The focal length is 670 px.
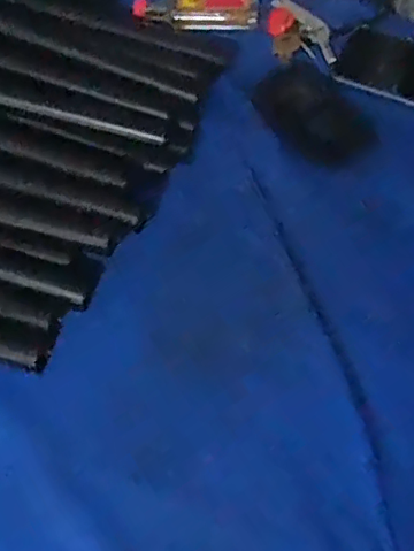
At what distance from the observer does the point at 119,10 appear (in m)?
0.644

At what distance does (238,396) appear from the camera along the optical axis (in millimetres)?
478

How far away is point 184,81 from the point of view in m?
0.582

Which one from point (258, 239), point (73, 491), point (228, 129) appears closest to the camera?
point (73, 491)

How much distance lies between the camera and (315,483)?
0.442m

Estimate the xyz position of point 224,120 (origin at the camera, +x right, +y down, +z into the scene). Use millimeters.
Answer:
(16, -136, 580)

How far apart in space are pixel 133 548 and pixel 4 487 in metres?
0.092

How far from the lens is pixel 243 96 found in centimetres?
59.3

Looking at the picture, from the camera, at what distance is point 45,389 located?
18.44 inches

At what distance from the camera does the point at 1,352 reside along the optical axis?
47.3cm

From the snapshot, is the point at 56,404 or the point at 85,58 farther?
the point at 85,58

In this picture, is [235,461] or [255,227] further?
[255,227]

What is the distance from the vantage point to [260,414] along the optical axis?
469mm

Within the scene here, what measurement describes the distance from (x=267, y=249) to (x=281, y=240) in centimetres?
1.3

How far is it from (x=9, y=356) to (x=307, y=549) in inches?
8.98

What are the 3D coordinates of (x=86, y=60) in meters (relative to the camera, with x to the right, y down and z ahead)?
(-0.101, -0.181, 0.549)

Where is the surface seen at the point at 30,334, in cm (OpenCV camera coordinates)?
(-12.5, 4.1, 47.7)

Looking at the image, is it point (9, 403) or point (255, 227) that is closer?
point (9, 403)

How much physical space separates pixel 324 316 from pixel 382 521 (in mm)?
132

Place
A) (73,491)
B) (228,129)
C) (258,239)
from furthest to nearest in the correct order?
(228,129)
(258,239)
(73,491)

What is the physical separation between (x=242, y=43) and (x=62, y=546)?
46.5 cm

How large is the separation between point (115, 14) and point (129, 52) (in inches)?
2.76

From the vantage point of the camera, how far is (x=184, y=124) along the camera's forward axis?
0.550 m
